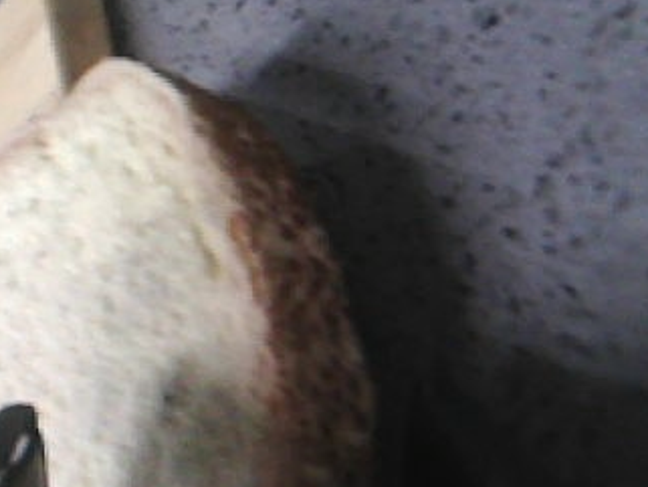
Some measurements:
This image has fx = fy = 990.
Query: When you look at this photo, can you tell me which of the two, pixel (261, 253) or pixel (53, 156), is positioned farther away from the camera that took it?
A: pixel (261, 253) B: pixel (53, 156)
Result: B
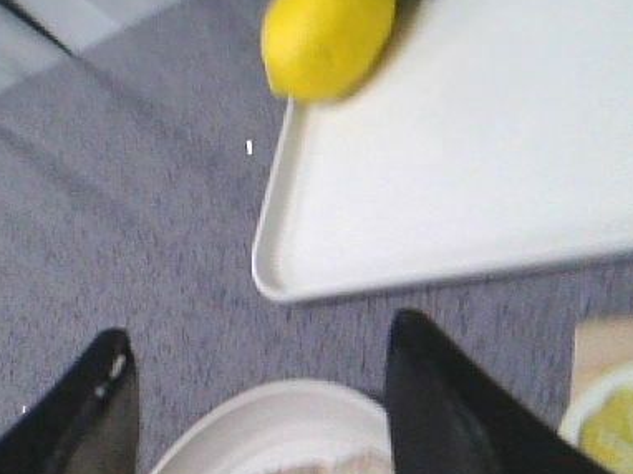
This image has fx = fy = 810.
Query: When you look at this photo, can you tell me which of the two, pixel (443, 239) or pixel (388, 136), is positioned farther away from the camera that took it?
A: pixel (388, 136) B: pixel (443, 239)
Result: A
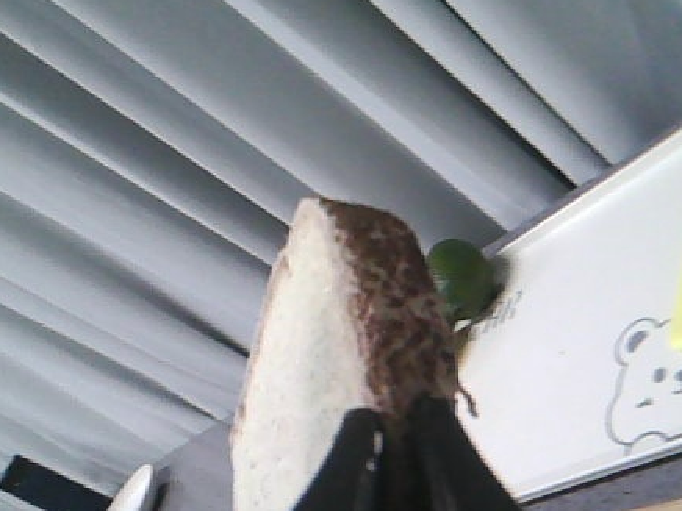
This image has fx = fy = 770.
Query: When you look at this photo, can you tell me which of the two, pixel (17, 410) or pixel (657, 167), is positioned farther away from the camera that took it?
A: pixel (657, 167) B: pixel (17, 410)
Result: B
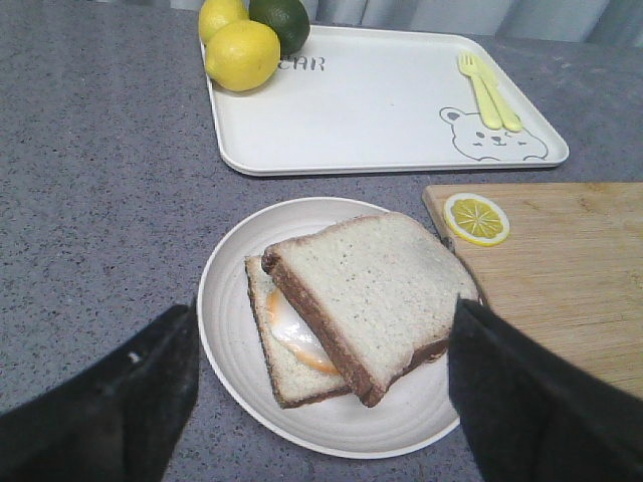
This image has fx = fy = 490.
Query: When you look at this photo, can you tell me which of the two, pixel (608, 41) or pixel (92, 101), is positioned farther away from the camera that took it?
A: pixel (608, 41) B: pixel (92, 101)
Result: A
